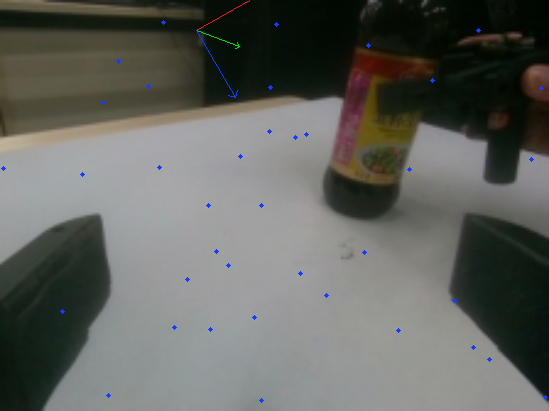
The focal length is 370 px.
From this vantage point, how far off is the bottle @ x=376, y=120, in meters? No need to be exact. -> 0.28 meters.
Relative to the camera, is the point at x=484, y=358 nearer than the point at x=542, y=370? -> No.
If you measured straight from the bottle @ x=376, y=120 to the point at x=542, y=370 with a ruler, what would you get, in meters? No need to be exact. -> 0.23 meters.
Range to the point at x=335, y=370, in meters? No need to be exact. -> 0.19 meters.
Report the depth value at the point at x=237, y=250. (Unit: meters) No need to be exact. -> 0.26 meters.
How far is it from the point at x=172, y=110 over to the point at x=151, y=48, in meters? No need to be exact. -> 0.32 meters.
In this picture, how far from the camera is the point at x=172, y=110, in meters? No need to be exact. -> 1.85 meters.
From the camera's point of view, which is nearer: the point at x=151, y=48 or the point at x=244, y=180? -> The point at x=244, y=180.
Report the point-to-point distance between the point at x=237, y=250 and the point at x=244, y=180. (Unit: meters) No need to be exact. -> 0.12 meters.
